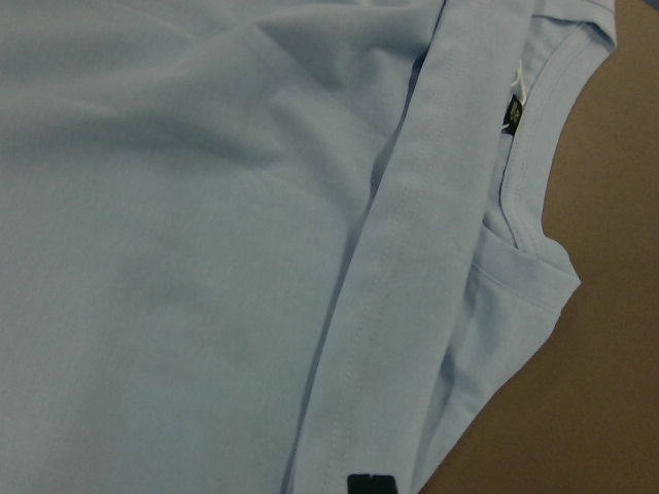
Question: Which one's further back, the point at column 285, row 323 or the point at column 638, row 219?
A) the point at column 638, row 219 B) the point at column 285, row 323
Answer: A)

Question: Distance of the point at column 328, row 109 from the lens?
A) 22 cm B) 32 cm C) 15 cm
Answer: A)

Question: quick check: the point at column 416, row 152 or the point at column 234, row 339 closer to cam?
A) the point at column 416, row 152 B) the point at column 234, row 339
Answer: B)

